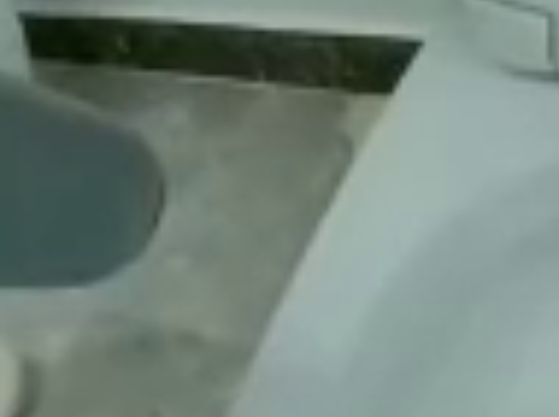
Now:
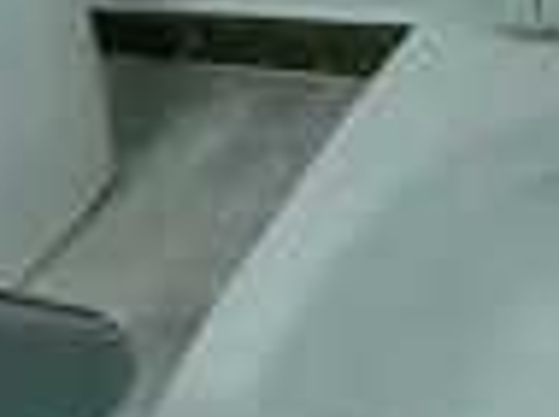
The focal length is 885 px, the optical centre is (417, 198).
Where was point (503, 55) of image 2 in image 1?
[512, 95]
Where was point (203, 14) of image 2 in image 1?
[133, 19]
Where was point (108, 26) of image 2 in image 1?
[37, 31]
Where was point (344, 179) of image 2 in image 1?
[356, 218]
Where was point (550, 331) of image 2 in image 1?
[550, 364]
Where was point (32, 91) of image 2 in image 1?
out of view
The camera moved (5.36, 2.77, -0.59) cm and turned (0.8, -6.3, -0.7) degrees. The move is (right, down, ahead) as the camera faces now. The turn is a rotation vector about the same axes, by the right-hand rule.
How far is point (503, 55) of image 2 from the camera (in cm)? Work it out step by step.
In image 1: (512, 95)
Lens distortion: small
Without the rotation = (512, 95) rotated by (-0.8, 6.3, 0.7) degrees = (613, 108)
Parallax in x = 613 - 503 = 110 px
Pixels from centre = 613 - 417 = 196 px
Depth = (focal length × move right - pixels from centre × move ahead) / parallax = (885 × 5.36 - 196 × (-0.59)) / 110 = (4743.6 - (-115.64)) / 110 = 4859.24 / 110 = 44.2 cm
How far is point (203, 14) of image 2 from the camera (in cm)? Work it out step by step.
In image 1: (133, 19)
Lens distortion: too large to triangulate
Depth by eye ≈ 125.2 cm
